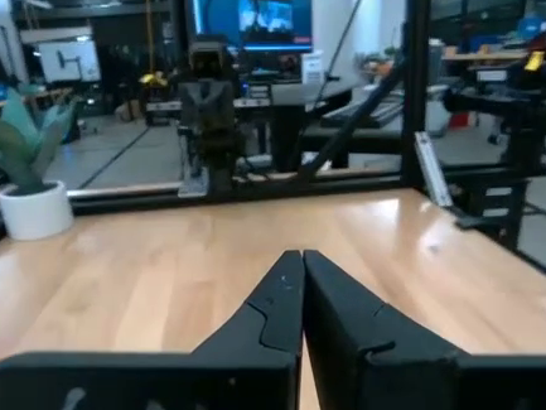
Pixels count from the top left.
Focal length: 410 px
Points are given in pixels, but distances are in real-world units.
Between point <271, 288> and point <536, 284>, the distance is 0.483 m.
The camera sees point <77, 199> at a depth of 0.792 m.
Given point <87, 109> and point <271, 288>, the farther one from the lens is point <87, 109>.
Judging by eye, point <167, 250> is 0.591 m from the camera.
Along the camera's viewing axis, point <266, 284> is 0.084 m out.
